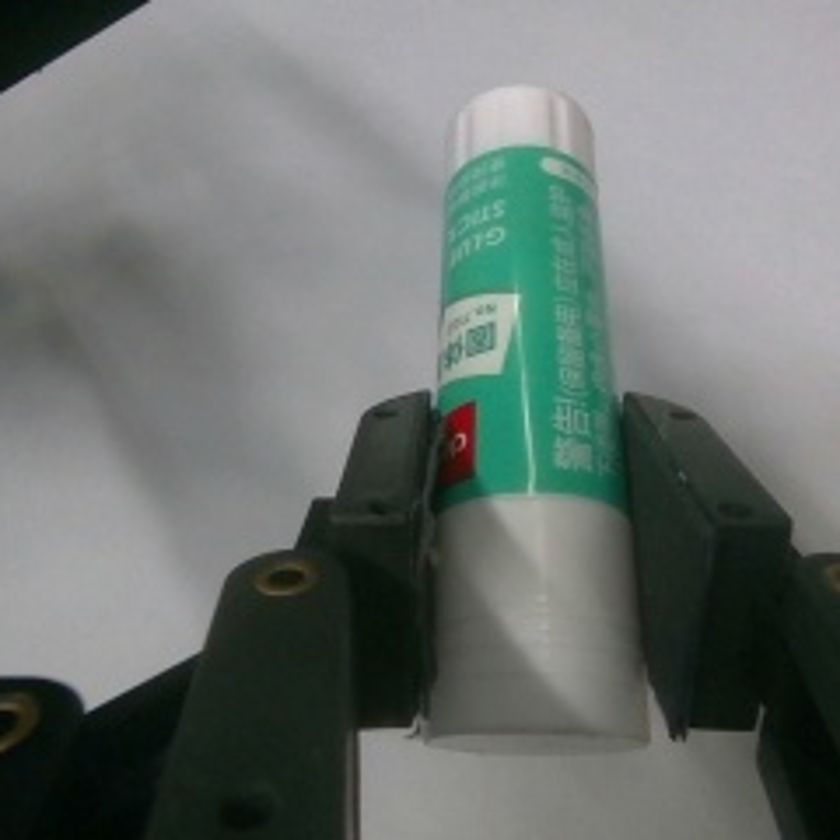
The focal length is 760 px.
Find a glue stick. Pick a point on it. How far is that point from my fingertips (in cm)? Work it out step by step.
Where the fingertips would meet: at (510, 463), depth ≈ 11.2 cm
Glue stick: at (537, 691), depth ≈ 6.9 cm
Ahead = object depth - fingertip depth = 6.9 - 11.2 = -4.3 cm
Right of the fingertips ≈ -0.1 cm
Down from the fingertips ≈ 1.8 cm
Total distance = sqrt(ahead^2 + right^2 + down^2) = sqrt((-4.3)^2 + (-0.1)^2 + 1.8^2) = 4.7 cm
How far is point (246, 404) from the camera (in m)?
0.22
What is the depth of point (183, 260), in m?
0.25
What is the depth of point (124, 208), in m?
0.27
